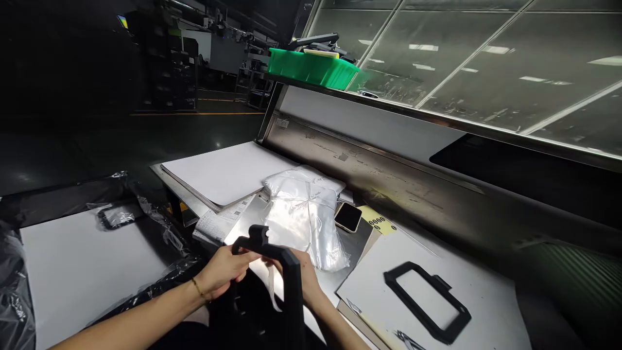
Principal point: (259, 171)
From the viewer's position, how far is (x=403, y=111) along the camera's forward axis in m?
0.351

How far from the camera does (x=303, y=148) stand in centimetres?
73.2

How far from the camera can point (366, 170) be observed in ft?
1.999

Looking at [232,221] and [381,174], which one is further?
[381,174]

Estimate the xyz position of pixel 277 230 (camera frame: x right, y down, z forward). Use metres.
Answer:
(0.048, 0.211, 0.417)

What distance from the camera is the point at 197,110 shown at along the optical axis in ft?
10.941

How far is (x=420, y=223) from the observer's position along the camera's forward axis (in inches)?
22.57

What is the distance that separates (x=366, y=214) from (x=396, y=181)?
0.195m

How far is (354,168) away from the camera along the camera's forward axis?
2.072 feet

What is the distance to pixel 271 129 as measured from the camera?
0.803 meters

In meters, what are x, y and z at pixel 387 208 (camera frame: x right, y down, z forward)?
(0.502, 0.195, 0.606)

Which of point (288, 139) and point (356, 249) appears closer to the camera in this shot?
point (356, 249)

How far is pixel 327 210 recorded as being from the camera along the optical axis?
491mm

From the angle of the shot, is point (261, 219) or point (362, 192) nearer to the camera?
point (261, 219)

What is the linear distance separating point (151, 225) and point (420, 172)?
1.030 meters

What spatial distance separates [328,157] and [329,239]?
432 millimetres

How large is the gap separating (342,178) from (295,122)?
401 mm

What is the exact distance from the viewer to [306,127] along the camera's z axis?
69.1cm

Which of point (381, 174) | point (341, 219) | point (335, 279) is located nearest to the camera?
point (335, 279)

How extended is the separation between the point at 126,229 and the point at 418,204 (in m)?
1.125

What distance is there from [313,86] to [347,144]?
1.040ft

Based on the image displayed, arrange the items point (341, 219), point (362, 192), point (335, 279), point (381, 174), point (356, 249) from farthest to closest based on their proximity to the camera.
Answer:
point (362, 192)
point (381, 174)
point (341, 219)
point (356, 249)
point (335, 279)

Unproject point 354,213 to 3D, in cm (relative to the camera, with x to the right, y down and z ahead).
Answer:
(33.4, 19.6, 54.2)
